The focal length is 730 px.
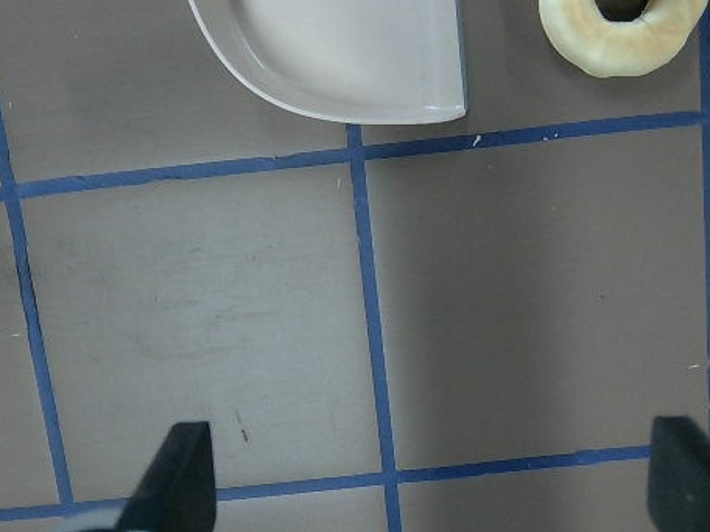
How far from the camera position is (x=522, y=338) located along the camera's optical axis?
513mm

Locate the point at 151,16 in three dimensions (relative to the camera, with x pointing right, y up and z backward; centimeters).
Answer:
(-13.3, 16.4, -47.9)

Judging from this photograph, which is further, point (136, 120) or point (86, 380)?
point (86, 380)

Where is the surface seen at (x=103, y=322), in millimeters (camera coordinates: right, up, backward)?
(-177, -40, -519)

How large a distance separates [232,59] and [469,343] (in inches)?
9.79

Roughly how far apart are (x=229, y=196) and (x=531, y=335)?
0.232 meters

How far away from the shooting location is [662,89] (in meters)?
0.480

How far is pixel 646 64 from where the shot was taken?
1.490ft

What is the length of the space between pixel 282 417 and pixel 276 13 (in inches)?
11.03

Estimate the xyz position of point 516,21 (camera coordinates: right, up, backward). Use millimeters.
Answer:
(107, 162, -475)

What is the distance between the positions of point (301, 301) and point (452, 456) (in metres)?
0.159

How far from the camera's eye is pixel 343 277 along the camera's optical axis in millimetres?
508

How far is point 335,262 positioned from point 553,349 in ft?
0.546

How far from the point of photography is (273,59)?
18.90 inches

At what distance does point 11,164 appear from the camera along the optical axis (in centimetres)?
50.0

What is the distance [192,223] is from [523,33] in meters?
0.258

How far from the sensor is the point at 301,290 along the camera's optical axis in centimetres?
51.1

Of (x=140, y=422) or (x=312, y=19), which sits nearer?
(x=312, y=19)

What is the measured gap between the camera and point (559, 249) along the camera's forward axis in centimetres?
50.1

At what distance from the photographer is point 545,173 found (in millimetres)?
492
